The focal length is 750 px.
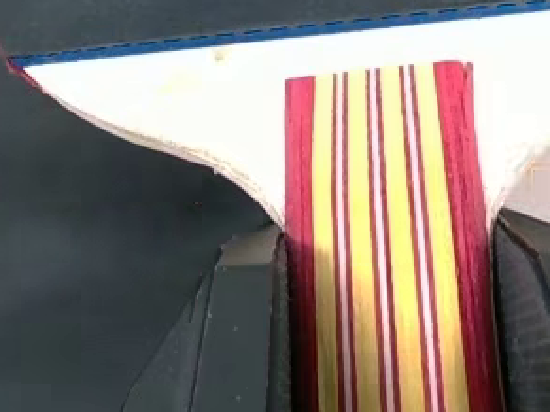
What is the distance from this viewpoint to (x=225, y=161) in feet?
0.32

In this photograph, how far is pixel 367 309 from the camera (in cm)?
8.0

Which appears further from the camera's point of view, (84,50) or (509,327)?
(84,50)

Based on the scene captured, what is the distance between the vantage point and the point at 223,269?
0.08 m

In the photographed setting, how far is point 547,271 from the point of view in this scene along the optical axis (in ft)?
0.24

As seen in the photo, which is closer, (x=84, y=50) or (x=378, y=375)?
(x=378, y=375)

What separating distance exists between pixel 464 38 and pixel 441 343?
41 millimetres

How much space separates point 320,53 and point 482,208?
0.03 metres

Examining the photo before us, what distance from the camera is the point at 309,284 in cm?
8.4

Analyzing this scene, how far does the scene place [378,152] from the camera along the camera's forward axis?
89mm

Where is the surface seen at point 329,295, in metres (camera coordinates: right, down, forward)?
(0.006, 0.010, 0.082)

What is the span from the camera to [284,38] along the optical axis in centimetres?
10.1

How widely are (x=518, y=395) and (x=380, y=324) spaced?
16 mm

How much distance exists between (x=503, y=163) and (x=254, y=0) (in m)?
0.04

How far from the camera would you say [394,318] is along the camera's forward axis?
7.9 centimetres

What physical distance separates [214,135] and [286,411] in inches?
1.62

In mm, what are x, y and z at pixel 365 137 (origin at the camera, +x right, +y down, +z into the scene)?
(11, -8, 90)

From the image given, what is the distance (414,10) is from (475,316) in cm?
4.3

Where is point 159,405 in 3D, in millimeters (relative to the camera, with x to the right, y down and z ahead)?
(-10, 17, 66)

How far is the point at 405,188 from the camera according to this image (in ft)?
0.28
